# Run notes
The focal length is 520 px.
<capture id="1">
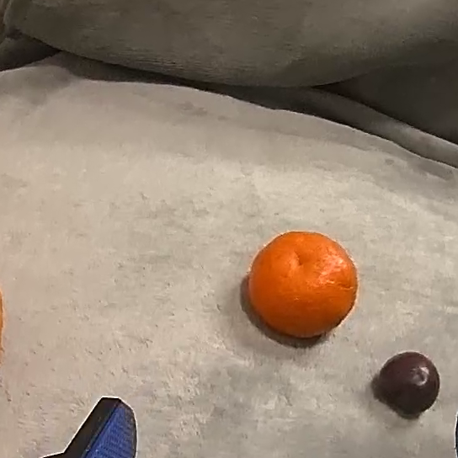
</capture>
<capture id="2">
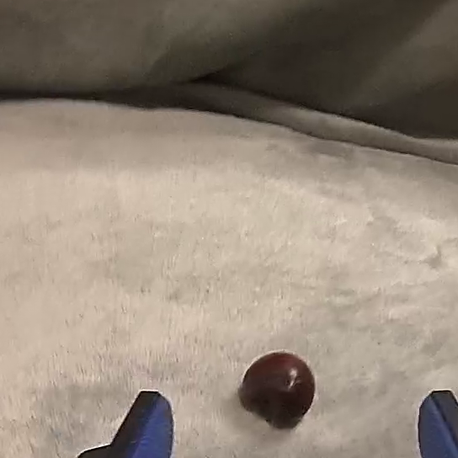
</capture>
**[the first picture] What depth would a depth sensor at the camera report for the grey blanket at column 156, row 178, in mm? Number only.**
226

